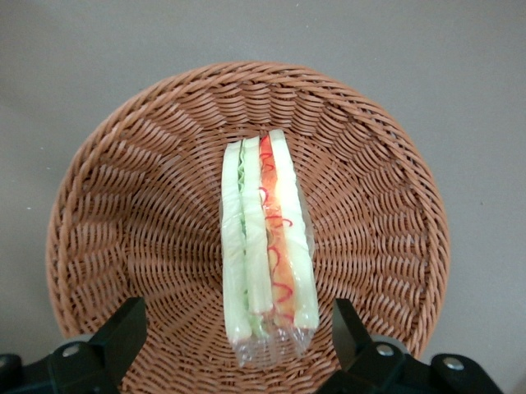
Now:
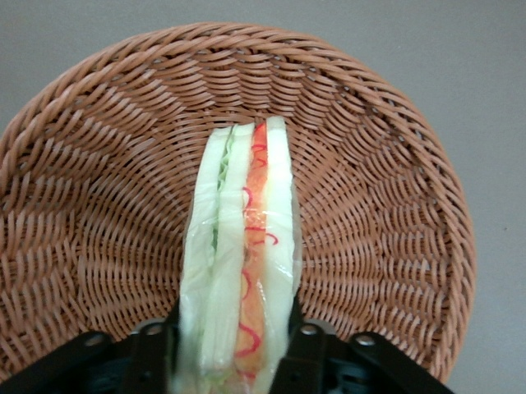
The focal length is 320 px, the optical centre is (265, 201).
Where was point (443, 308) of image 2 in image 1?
[426, 272]
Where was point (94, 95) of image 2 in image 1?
[135, 128]
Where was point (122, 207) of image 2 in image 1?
[159, 213]
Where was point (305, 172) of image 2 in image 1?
[304, 172]
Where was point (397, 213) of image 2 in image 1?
[384, 199]
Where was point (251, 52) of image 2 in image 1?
[253, 83]
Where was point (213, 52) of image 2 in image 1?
[223, 85]
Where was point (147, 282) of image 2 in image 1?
[184, 272]
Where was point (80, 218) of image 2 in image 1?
[126, 225]
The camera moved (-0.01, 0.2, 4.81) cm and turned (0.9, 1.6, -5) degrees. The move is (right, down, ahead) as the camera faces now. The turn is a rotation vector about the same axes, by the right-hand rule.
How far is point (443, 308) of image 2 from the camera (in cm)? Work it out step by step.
Match in image 1: (426, 272)
Lens distortion: small
Corrected for the turn = (426, 272) rotated by (-0.9, -1.6, 5) degrees = (409, 290)
Parallax in x = 409 − 443 = -34 px
Pixels from centre = 409 − 265 = 144 px
Depth = (focal length × move right − pixels from centre × move ahead) ÷ parallax = (320 × (-0.01) − 144 × 4.81) ÷ (-34) = (-3.2 − 692.64) ÷ (-34) = -695.84 ÷ (-34) = 20.5 cm
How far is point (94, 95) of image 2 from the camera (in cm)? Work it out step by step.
Match in image 1: (135, 128)
Lens distortion: small
Corrected for the turn = (135, 128) rotated by (-0.9, -1.6, 5) degrees = (132, 121)
Parallax in x = 132 − 94 = 38 px
Pixels from centre = 132 − 265 = -133 px
Depth = (focal length × move right − pixels from centre × move ahead) ÷ parallax = (320 × (-0.01) − (-133) × 4.81) ÷ 38 = (-3.2 − (-639.73)) ÷ 38 = 636.53 ÷ 38 = 16.8 cm
